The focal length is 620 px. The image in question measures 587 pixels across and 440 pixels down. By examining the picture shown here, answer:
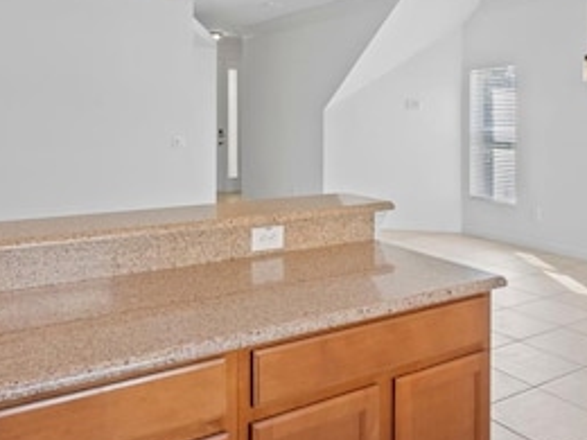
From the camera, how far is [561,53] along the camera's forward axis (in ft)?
19.0

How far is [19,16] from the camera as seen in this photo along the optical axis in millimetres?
5398

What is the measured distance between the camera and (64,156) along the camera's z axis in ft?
19.1

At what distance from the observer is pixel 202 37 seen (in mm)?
7557

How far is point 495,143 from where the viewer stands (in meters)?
6.77

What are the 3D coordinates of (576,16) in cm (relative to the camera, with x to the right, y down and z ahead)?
(269, -193, 556)

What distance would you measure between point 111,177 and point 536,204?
4294 mm

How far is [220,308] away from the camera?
164 centimetres

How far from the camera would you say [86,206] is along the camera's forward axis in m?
6.04

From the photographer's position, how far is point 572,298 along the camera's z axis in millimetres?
4830

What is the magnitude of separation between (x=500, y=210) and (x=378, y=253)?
16.4ft

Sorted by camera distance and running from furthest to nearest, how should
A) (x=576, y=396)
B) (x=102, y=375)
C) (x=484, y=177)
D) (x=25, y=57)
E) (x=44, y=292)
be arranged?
(x=484, y=177) → (x=25, y=57) → (x=576, y=396) → (x=44, y=292) → (x=102, y=375)

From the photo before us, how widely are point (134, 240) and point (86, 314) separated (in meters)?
0.37

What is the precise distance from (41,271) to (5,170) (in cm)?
425

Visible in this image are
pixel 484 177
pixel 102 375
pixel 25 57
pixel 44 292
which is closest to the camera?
pixel 102 375

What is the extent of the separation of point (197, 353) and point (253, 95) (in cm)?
819

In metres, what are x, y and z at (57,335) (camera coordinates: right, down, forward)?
(-0.53, 0.25, 1.47)

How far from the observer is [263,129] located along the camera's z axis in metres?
9.14

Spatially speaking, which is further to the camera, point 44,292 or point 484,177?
point 484,177

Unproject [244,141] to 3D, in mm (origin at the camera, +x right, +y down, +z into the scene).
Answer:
(-760, -1284, 9685)

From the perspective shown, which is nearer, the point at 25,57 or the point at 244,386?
the point at 244,386

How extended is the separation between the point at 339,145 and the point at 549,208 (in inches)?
104

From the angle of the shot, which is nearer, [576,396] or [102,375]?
[102,375]
